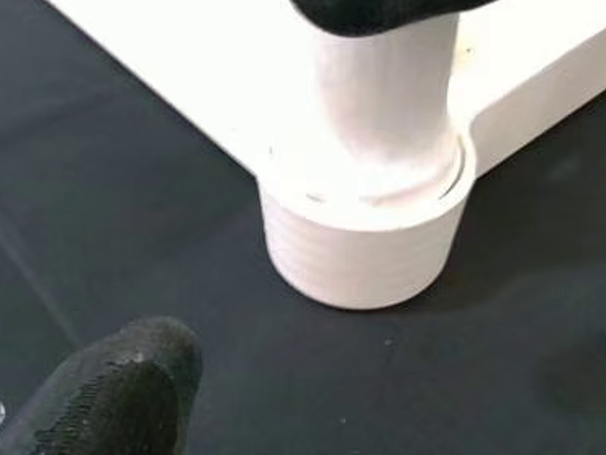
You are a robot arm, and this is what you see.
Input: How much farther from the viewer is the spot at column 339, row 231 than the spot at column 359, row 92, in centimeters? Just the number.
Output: 2.2
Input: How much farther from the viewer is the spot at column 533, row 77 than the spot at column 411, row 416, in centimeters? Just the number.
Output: 3.1
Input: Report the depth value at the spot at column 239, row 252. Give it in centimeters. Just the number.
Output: 20.0
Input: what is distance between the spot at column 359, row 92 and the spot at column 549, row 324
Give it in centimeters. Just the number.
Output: 9.1
